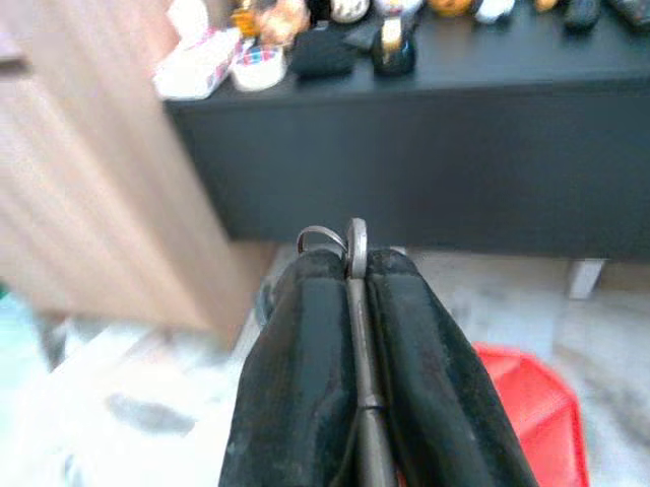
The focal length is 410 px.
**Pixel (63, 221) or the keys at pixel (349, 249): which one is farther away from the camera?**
pixel (63, 221)

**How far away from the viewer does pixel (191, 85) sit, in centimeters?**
69.6

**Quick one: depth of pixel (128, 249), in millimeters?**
773

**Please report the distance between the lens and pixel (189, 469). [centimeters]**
82.2

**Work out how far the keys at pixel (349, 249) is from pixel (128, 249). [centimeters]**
77.9

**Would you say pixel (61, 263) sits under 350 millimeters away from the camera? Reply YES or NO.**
NO.

